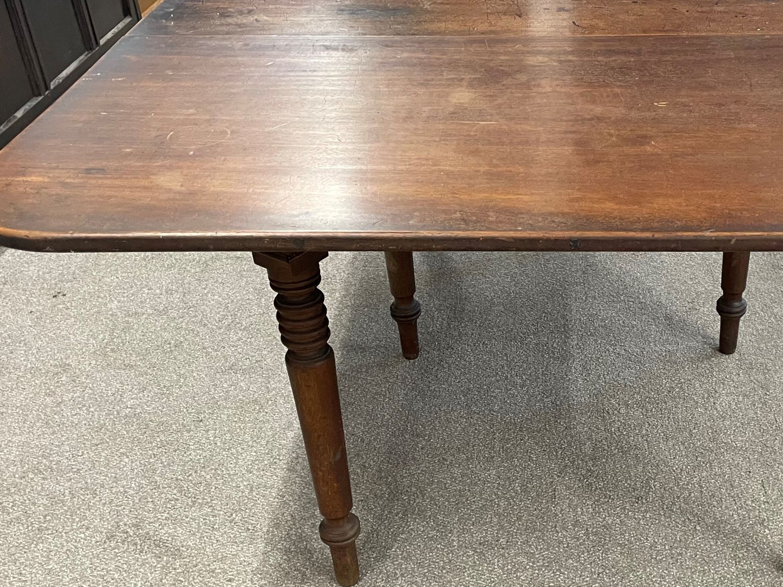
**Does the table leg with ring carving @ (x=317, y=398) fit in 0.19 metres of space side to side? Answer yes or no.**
yes

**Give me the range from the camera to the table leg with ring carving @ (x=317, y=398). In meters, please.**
2.22 metres

